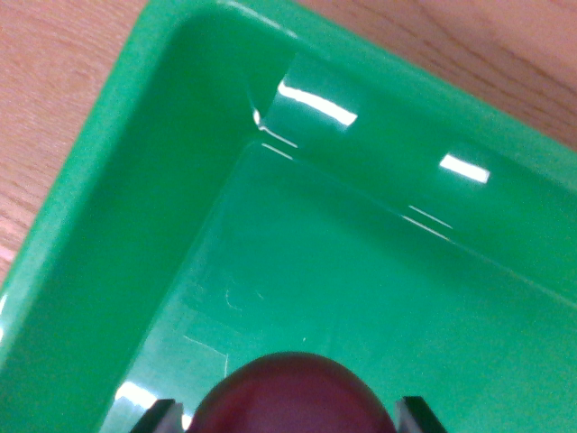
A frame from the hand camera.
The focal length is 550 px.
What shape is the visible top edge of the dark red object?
Rounded, like a dome

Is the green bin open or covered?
The green bin is open at the top.

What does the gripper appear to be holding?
A dark red, rounded object

What is the depth value of pixel 242,190?
29.1 centimeters.

Give the depth of pixel 306,377 relative to the camera.
12.1 centimeters.

